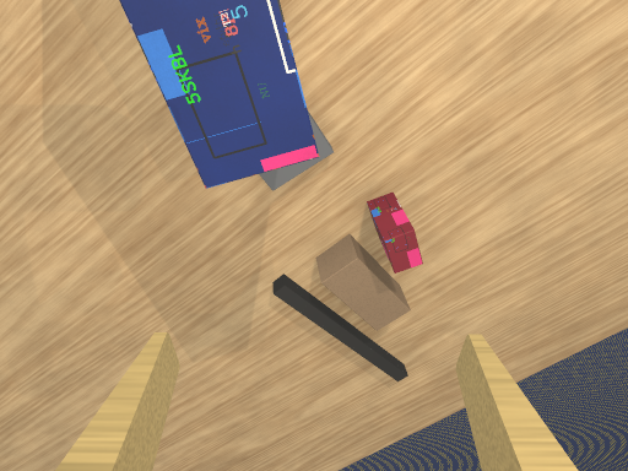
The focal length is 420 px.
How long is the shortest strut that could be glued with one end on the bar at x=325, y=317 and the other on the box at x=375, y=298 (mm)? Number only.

35

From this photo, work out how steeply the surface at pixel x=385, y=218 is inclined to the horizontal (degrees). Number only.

90

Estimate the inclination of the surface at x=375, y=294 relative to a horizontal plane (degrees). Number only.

0

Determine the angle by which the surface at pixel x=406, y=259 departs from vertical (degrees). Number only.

90

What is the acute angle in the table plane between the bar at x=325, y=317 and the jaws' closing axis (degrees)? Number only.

49

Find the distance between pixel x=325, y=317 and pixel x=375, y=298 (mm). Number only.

71

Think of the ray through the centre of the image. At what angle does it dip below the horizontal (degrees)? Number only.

54

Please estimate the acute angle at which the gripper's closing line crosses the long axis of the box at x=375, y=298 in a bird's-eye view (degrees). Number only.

51

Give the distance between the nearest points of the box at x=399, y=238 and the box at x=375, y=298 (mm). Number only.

22

